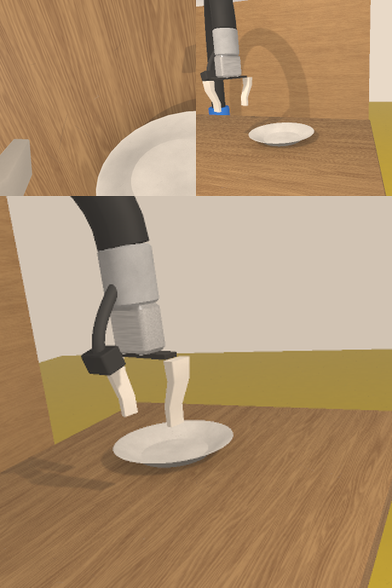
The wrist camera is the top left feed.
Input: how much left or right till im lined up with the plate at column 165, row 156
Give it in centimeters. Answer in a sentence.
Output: Seen from the wrist camera, the plate at column 165, row 156 is offset from the fingertips by 6.6 cm to the right.
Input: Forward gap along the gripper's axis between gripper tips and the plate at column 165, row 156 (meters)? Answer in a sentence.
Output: The axial distance from the jaws to the plate at column 165, row 156 is 0.092 m.
